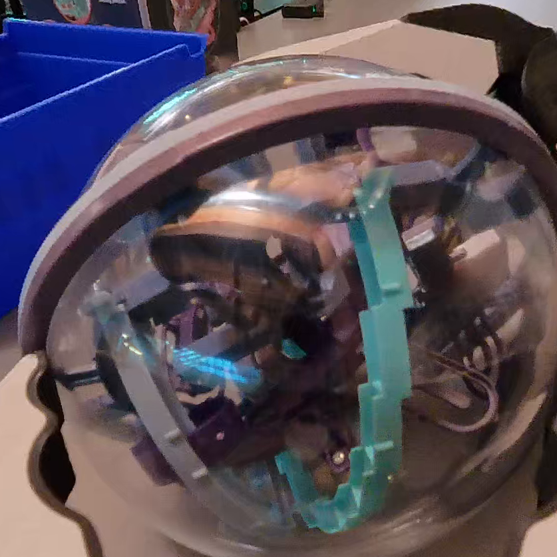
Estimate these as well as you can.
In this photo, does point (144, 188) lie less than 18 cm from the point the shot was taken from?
yes
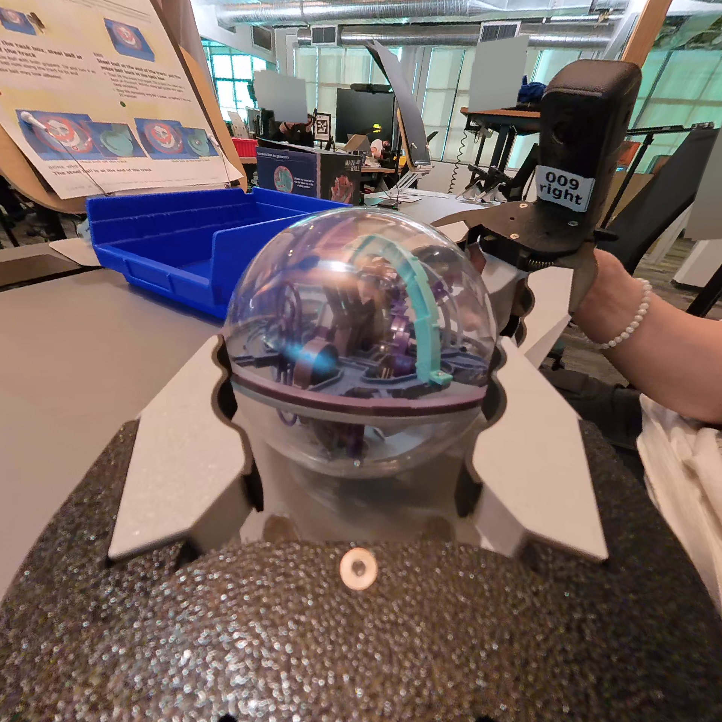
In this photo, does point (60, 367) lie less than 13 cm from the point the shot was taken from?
no
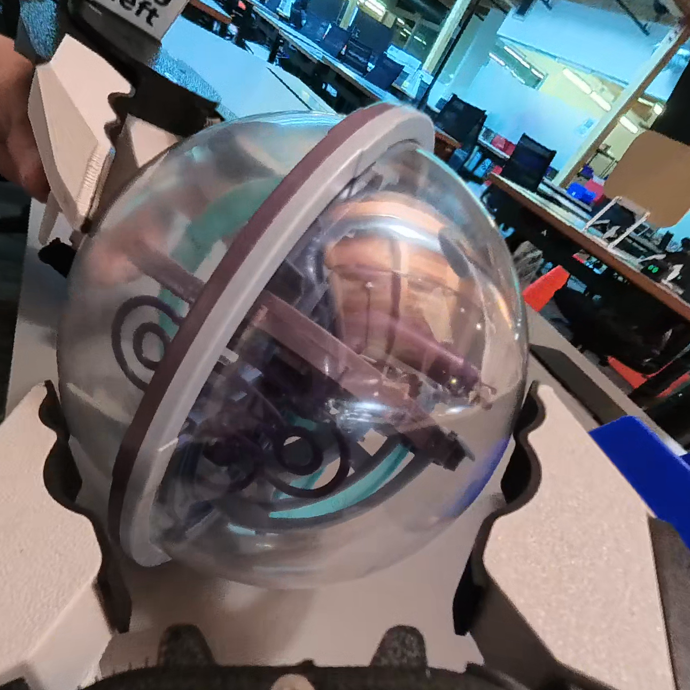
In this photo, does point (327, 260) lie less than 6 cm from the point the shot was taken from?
no
